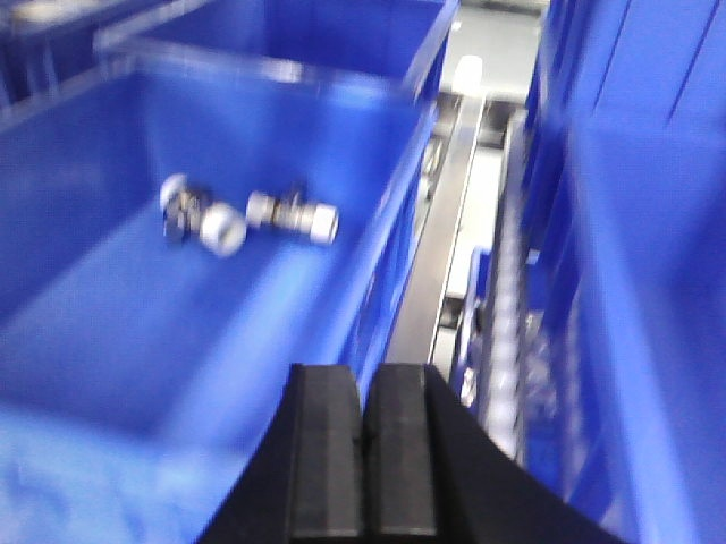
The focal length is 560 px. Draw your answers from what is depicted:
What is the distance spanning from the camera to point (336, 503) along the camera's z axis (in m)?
0.080

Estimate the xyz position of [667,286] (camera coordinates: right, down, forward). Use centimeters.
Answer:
(30.7, 3.3, 56.9)

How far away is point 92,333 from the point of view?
473 mm

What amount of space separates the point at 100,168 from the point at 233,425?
1.005 feet

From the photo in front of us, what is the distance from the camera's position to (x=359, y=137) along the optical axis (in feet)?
1.903

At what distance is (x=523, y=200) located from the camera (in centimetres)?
68.7

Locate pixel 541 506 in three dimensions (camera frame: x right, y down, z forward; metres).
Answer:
(0.023, 0.033, 0.074)

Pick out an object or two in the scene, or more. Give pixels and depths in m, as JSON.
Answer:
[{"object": "blue box", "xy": [68, 136], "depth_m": 0.517}]

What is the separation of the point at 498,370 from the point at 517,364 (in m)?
0.020

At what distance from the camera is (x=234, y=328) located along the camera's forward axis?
1.574ft

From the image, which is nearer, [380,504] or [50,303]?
[380,504]

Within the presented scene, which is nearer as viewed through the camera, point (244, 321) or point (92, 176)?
point (244, 321)

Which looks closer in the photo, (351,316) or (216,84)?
(351,316)

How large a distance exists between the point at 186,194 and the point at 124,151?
0.084 m

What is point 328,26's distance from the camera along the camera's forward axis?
97.6 cm

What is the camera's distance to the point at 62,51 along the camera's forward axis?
0.643 m

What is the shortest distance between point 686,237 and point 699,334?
0.093 m

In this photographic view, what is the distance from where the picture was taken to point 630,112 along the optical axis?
524mm
